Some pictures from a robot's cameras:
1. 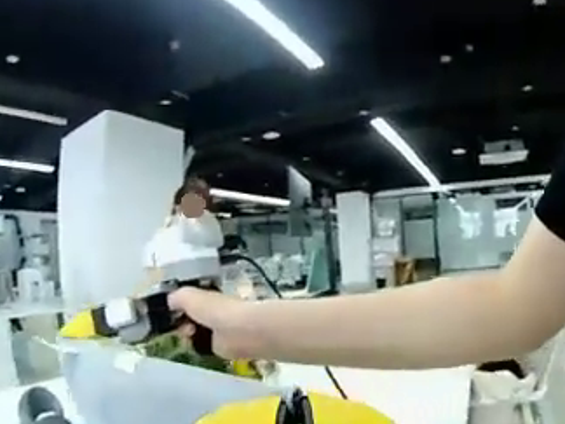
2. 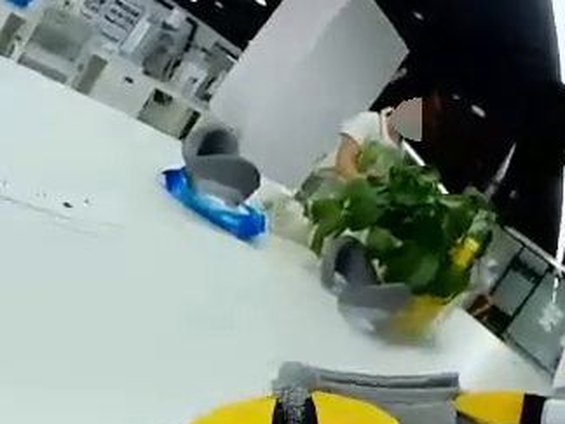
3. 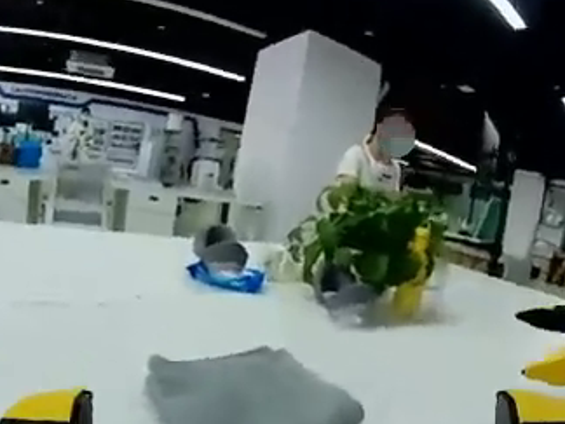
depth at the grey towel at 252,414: 0.31 m
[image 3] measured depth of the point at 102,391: 0.33 m
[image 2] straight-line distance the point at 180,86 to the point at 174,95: 0.75 m
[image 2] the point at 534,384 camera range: 0.90 m
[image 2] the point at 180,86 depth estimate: 3.38 m
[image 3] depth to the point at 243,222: 3.55 m
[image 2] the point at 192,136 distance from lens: 0.59 m
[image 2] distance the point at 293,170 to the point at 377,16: 1.81 m
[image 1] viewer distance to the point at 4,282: 2.75 m
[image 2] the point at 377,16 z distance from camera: 3.29 m
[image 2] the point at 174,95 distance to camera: 2.71 m
